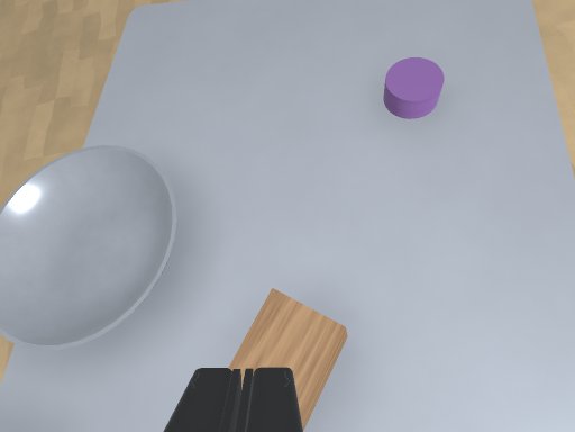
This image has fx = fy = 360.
If I'm looking through this camera, how far away is the cylinder at column 412, row 88?
270 mm

does the bowl at column 82, row 245 sit closer to the lens than the block at column 293, row 347 does
Answer yes or no.
no

What's the range from the camera to the point at column 551, row 290?
221 mm

Find the distance between the cylinder at column 412, row 88 and the point at column 485, row 268.
138 mm

From this vantage point, how far off is the point at column 398, row 81?
275 mm

Tell me if the point at column 485, row 268 is nearer to the camera than 470 mm. Answer yes or no.
yes

So how far away from us is the point at column 175, row 327 in this picture?
251 mm

